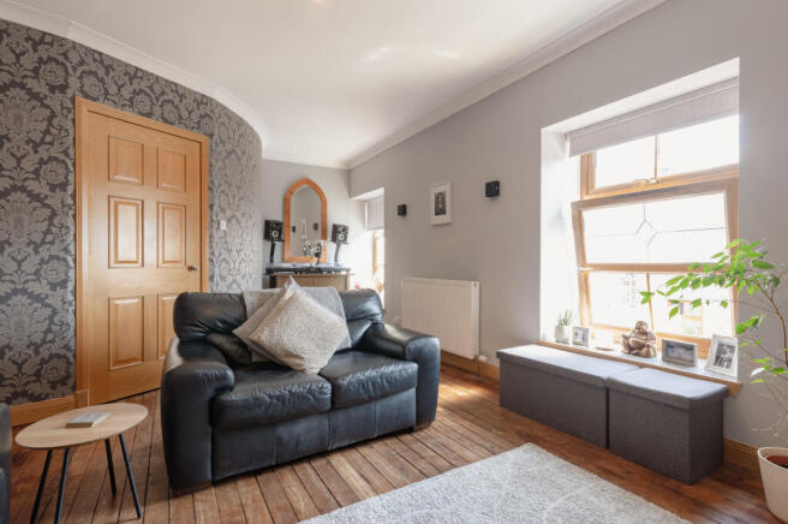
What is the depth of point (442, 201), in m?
3.652
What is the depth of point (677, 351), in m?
2.096
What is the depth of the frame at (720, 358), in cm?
193.7
